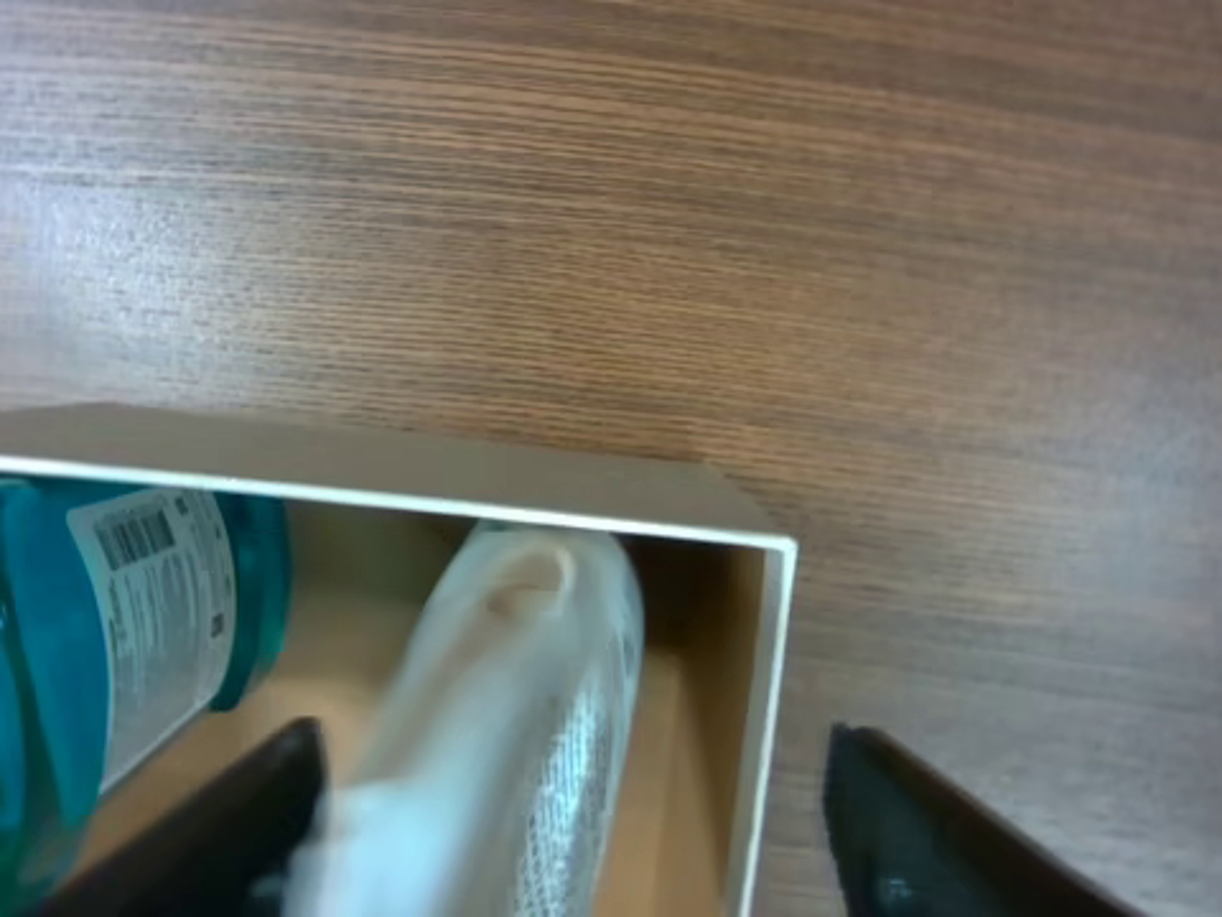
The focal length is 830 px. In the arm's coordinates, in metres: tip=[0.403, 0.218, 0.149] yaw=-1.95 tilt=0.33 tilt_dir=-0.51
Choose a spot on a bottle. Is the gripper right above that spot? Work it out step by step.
Bottle: pixel (31, 615)
Going straight down, the gripper lands at: (578, 518)
Gap right in the picture: about -0.092 m
Gap up in the picture: about 0.004 m
Picture right, in the arm's axes = (cos(yaw), sin(yaw)) = (cos(-1.95), sin(-1.95)) = (-0.370, -0.929)
Picture up, in the arm's axes = (-sin(yaw), cos(yaw)) = (0.929, -0.370)
Move = gap right * picture right + gap up * picture up = -0.092 * (-0.370, -0.929) + 0.004 * (0.929, -0.370) = (0.038, 0.084) m
New position = tip + move = (0.403, 0.218) + (0.038, 0.084) = (0.441, 0.302) m
Distance to move = sqrt(0.038^2 + 0.084^2) = 0.092 m
Lined up (within 0.02 m)? 0.092 >= 0.02, so no
